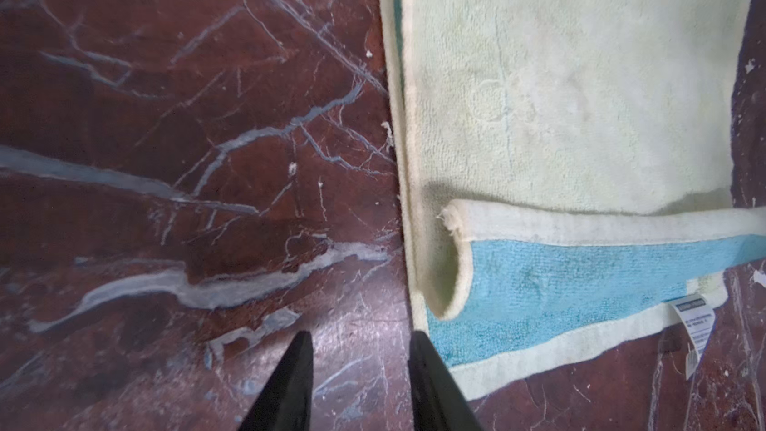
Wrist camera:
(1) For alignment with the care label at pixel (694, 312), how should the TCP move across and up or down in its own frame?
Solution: 22.0 cm to the right, 7.7 cm down
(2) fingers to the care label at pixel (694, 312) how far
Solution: 24.6 cm
